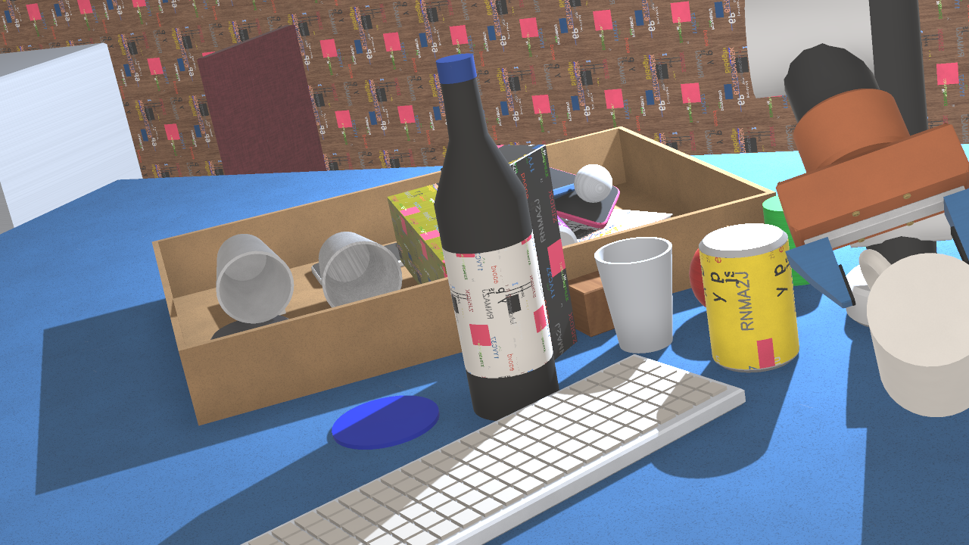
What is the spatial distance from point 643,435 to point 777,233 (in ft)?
0.716

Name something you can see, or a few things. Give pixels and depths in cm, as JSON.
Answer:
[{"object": "cup", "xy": [639, 291], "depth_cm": 116.5}]

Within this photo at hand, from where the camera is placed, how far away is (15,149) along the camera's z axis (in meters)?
2.261

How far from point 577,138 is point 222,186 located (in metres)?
0.672

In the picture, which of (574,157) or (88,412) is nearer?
(88,412)

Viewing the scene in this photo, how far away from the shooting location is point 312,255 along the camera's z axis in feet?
5.281

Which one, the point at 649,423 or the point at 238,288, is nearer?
the point at 649,423

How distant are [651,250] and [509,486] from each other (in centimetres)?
32.6

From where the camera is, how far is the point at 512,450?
102.0 cm

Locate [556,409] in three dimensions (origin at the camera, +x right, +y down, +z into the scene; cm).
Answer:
(5.9, 11.1, 107.5)

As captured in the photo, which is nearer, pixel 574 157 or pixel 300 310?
pixel 300 310

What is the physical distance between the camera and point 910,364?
2.604 ft

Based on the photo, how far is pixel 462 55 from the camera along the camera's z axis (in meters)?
1.050

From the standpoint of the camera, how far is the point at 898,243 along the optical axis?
113.3 centimetres

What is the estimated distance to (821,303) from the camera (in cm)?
123.0

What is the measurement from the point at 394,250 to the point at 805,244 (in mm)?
759

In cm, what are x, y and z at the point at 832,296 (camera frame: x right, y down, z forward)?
(23.0, 1.6, 87.7)

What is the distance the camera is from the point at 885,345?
31.53 inches
